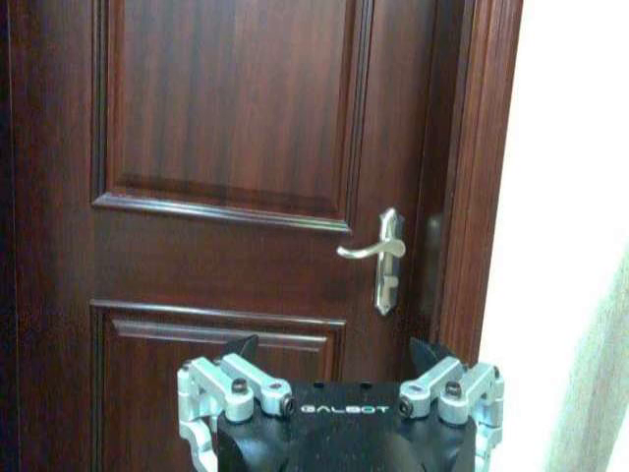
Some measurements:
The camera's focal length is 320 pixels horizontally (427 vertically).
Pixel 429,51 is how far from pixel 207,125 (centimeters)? about 38.9 cm
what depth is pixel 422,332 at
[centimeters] about 52.8 cm
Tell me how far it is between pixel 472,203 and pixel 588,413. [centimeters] about 35.8 cm
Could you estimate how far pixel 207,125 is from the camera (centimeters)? about 53.3 cm
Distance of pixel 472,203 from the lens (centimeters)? about 46.5 cm
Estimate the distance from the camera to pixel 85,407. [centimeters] about 56.1 cm
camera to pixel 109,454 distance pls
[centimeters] about 57.6 cm
